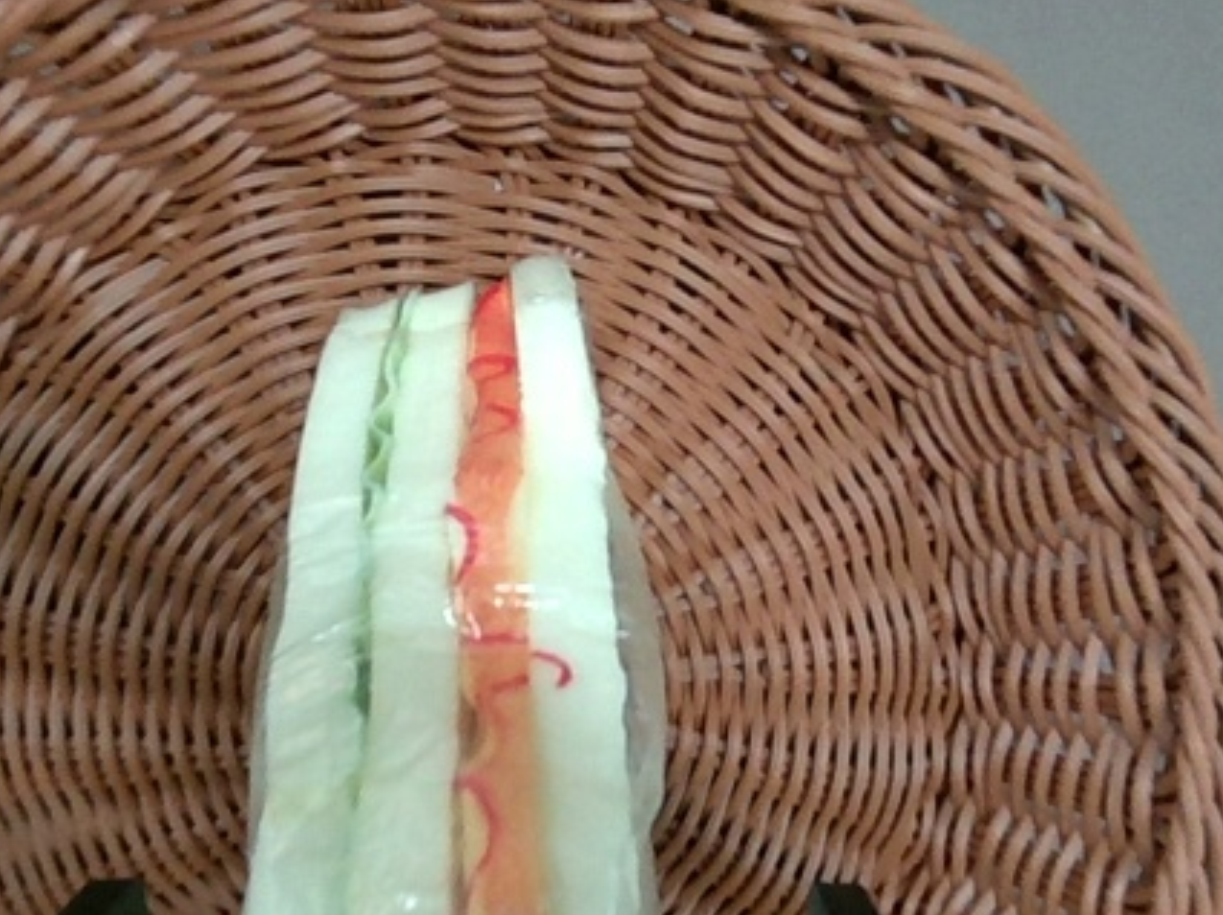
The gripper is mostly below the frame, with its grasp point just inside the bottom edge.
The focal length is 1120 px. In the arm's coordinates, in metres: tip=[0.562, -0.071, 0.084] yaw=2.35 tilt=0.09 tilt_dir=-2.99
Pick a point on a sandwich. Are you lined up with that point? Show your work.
Sandwich: pixel (458, 789)
Where the gripper would land: (486, 901)
Error right in the image ≈ -0.002 m
Error up in the image ≈ 0.026 m
Image right, in the arm's axes = (cos(yaw), sin(yaw)) = (cos(2.35), sin(2.35)) = (-0.703, 0.711)
Image up, in the arm's axes = (-sin(yaw), cos(yaw)) = (-0.711, -0.703)
Move = error right × image right + error up × image up = -0.002 × (-0.703, 0.711) + 0.026 × (-0.711, -0.703) = (-0.017, -0.020) m
Target = tip + move = (0.562, -0.071) + (-0.017, -0.020) = (0.545, -0.091) m
Length of the move = √((-0.017)² + (-0.020)²) = 0.026 m
Lined up (within 0.02 m)? 0.026 ≥ 0.02, so no
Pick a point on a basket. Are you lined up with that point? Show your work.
Basket: pixel (939, 473)
Where the gripper would land: (486, 901)
Error right in the image ≈ 0.094 m
Error up in the image ≈ 0.061 m
Image right, in the arm's axes = (cos(yaw), sin(yaw)) = (cos(2.35), sin(2.35)) = (-0.703, 0.711)
Image up, in the arm's axes = (-sin(yaw), cos(yaw)) = (-0.711, -0.703)
Move = error right × image right + error up × image up = 0.094 × (-0.703, 0.711) + 0.061 × (-0.711, -0.703) = (-0.109, 0.024) m
Target = tip + move = (0.562, -0.071) + (-0.109, 0.024) = (0.453, -0.047) m
Length of the move = √((-0.109)² + 0.024²) = 0.112 m
Lined up (within 0.02 m)? 0.112 ≥ 0.02, so no
